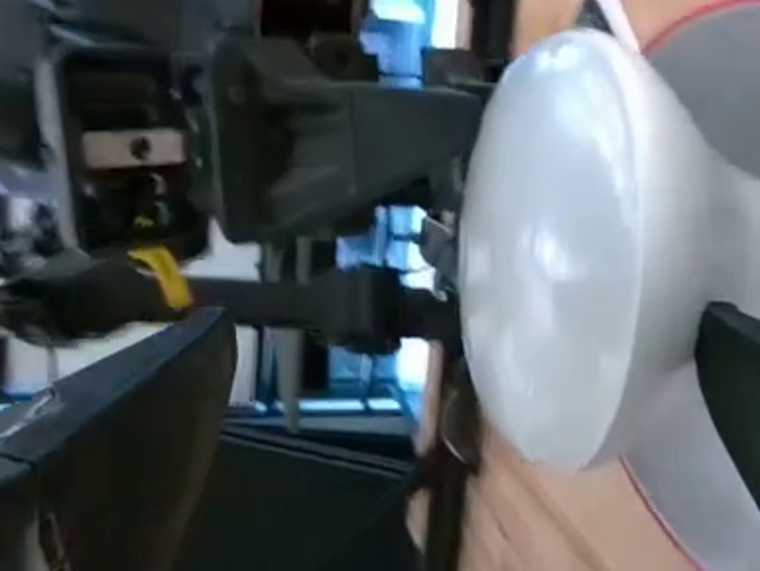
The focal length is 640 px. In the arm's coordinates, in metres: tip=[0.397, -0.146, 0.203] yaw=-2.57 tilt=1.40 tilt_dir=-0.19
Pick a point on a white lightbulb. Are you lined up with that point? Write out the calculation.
White lightbulb: at (571, 241)
Going straight down, the gripper lands at: (549, 336)
Gap right in the image ≈ 0.011 m
Gap up in the image ≈ 0.015 m
Image right, in the arm's axes = (cos(yaw), sin(yaw)) = (cos(-2.57), sin(-2.57)) = (-0.841, -0.541)
Image up, in the arm's axes = (-sin(yaw), cos(yaw)) = (0.541, -0.841)
Move = gap right * image right + gap up * image up = 0.011 * (-0.841, -0.541) + 0.015 * (0.541, -0.841) = (-0.001, -0.019) m
Target = tip + move = (0.397, -0.146) + (-0.001, -0.019) = (0.396, -0.165) m
Length of the move = sqrt((-0.001)^2 + (-0.019)^2) = 0.019 m
Lined up (within 0.02 m)? 0.019 < 0.02, so yes
